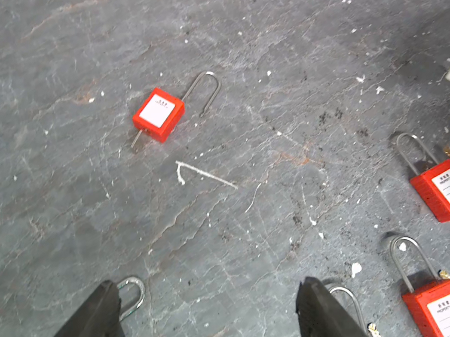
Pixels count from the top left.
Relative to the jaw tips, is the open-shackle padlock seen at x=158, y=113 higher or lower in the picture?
In the picture, the open-shackle padlock seen at x=158, y=113 appears higher than the jaw tips.
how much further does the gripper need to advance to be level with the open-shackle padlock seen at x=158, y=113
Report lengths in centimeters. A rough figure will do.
Close to 23 cm.
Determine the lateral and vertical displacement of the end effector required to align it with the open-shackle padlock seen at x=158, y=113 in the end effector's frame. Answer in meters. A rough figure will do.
Move 0.05 m left and 0.03 m down.
